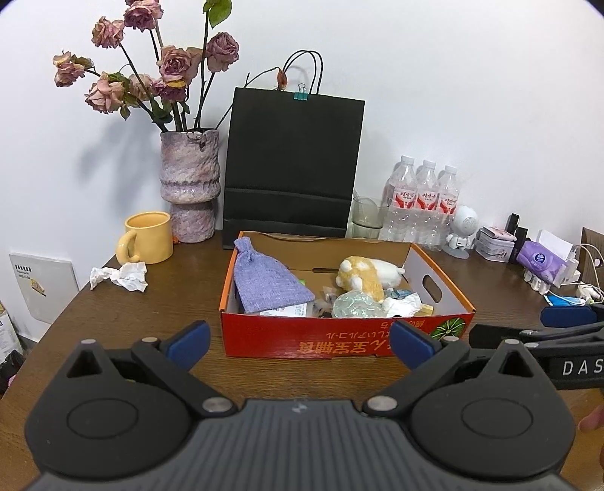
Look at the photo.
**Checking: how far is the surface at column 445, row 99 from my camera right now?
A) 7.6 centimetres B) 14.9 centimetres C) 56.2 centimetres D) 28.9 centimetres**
C

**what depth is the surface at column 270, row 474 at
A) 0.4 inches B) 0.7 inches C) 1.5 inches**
C

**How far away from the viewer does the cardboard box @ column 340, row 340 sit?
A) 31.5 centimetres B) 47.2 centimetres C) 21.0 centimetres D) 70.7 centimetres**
A

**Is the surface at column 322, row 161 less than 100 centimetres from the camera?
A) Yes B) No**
A

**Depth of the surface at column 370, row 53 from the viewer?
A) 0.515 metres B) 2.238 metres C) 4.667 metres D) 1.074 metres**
A

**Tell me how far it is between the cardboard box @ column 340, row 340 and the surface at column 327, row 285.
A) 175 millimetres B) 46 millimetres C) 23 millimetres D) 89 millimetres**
A

